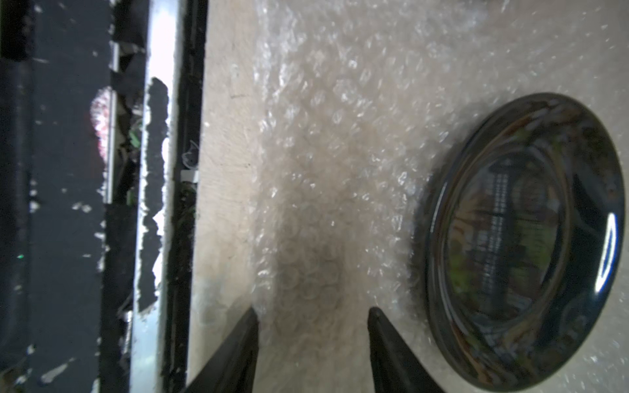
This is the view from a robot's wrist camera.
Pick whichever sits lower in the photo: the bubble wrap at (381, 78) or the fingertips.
The fingertips.

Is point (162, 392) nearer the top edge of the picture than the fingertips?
No.

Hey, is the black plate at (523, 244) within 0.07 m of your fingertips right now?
No.

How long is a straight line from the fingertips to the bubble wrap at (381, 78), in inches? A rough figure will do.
roughly 4 in

